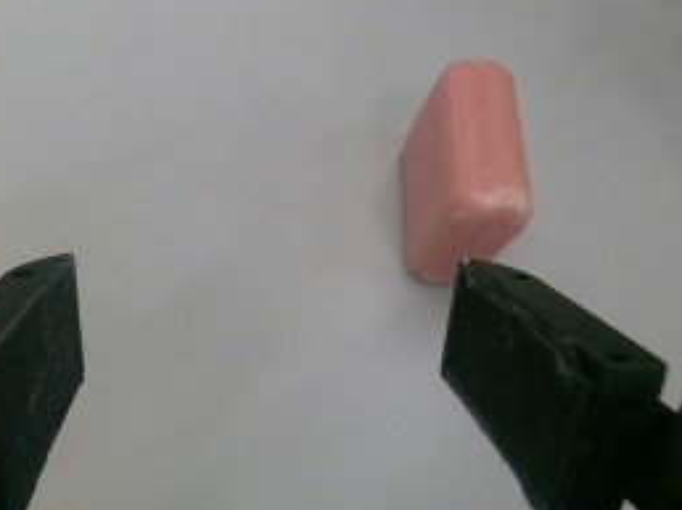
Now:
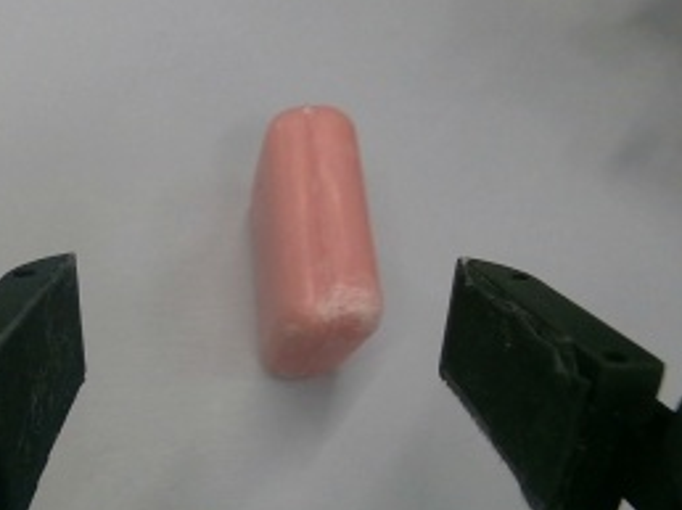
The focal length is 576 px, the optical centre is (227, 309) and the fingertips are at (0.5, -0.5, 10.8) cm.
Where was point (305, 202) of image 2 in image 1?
[473, 126]
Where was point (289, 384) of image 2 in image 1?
[427, 288]
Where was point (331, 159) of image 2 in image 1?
[495, 99]
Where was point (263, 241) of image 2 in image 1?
[423, 165]
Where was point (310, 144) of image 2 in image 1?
[478, 85]
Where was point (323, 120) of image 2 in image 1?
[489, 70]
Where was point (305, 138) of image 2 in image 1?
[473, 81]
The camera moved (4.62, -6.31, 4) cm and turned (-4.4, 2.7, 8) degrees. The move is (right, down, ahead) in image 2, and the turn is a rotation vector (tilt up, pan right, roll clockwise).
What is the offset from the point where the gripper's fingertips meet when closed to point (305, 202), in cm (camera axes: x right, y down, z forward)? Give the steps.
Match in image 1: (473, 126)
Lens distortion: small
Corrected for the turn = (473, 126) rotated by (4.4, -2.7, -8) degrees = (417, 49)
Disparity in y = 49 - 202 = -153 px
Pixels from centre = 49 - 309 = -260 px
Depth = (focal length * move down - pixels from centre * move ahead) / disparity = (576 * (-6.31) - (-260) * 4) / (-153) = (-3634.56 - (-1040)) / (-153) = -2594.56 / (-153) = 17.0 cm
Right of the camera = (x - centre x) * depth / focal length = (305 - 227) * 17.0 / 576 = 2.3 cm
Down from the camera = (y - centre y) * depth / focal length = (202 - 309) * 17.0 / 576 = -3.2 cm
Offset = (right, down, depth) - fingertips = (2.3, -3.2, 17.0) - (0.5, -0.5, 10.8) = (1.8, -2.7, 6.2) cm
Between the fingers? no
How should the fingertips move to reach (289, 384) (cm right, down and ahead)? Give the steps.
Match in image 1: (427, 288)
Lens distortion: small
Corrected for the turn = (427, 288) rotated by (4.4, -2.7, -8) degrees = (391, 219)
Disparity in y = 219 - 384 = -165 px
Pixels from centre = 219 - 309 = -90 px
Depth = (focal length * move down - pixels from centre * move ahead) / disparity = (576 * (-6.31) - (-90) * 4) / (-165) = (-3634.56 - (-360)) / (-165) = -3274.56 / (-165) = 19.8 cm
Right of the camera = (x - centre x) * depth / focal length = (289 - 227) * 19.8 / 576 = 2.1 cm
Down from the camera = (y - centre y) * depth / focal length = (384 - 309) * 19.8 / 576 = 2.6 cm
Offset = (right, down, depth) - fingertips = (2.1, 2.6, 19.8) - (0.5, -0.5, 10.8) = (1.6, 3.1, 9.0) cm
Between the fingers? no
